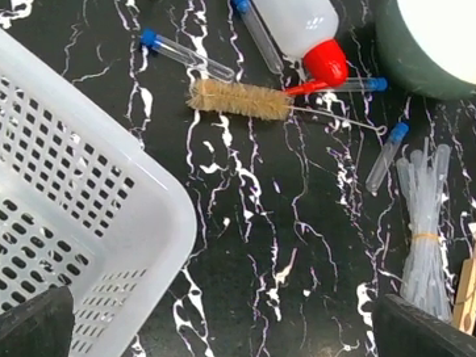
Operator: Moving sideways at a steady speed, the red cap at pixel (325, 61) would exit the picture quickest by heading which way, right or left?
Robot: right
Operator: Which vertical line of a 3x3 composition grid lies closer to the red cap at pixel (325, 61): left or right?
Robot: right
